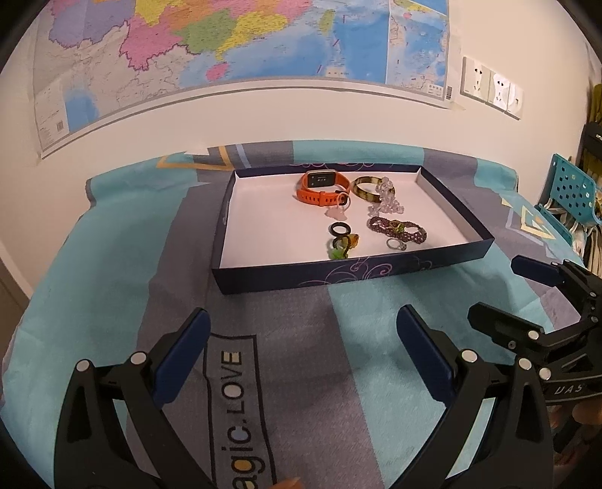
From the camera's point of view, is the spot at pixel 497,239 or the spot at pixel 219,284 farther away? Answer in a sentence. The spot at pixel 497,239 lies farther out.
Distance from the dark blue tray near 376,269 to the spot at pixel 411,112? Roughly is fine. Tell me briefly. Roughly 34 centimeters in a straight line.
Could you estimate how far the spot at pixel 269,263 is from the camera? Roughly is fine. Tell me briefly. Somewhere near 21 centimeters.
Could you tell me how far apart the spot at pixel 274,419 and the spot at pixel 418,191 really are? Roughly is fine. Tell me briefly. Roughly 35 centimeters in a straight line.
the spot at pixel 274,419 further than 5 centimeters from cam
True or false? True
